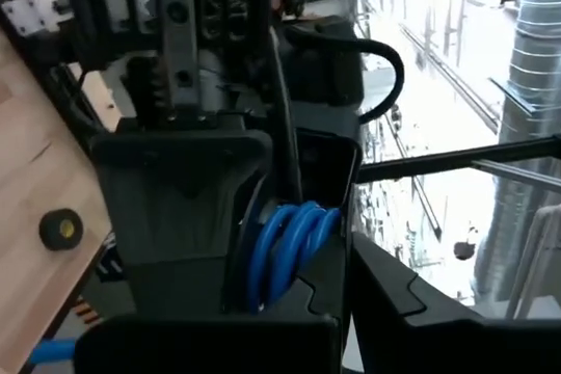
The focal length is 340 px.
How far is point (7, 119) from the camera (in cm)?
54.6
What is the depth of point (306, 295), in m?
0.065
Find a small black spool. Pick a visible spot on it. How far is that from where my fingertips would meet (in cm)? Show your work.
Where the fingertips would meet: at (340, 248), depth ~ 11.0 cm
Small black spool: at (61, 224), depth ~ 60.4 cm
Forward = object depth - fingertip depth = 60.4 - 11.0 = 49.4 cm
Right of the fingertips ~ -45.9 cm
Down from the fingertips ~ 4.5 cm
Distance = sqrt(forward**2 + right**2 + down**2) = sqrt(49.4**2 + (-45.9)**2 + 4.5**2) = 67.6 cm
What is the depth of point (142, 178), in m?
0.115
